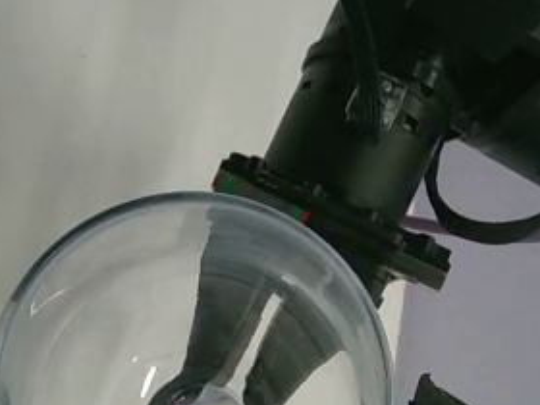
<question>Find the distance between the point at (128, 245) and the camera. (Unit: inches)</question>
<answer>5.5 in</answer>
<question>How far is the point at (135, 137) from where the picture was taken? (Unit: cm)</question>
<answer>46.1 cm</answer>
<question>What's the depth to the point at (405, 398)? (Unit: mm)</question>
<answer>754 mm</answer>
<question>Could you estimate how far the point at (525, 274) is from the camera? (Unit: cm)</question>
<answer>76.0 cm</answer>
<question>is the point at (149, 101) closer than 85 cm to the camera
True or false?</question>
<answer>true</answer>
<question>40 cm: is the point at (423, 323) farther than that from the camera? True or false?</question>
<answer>true</answer>
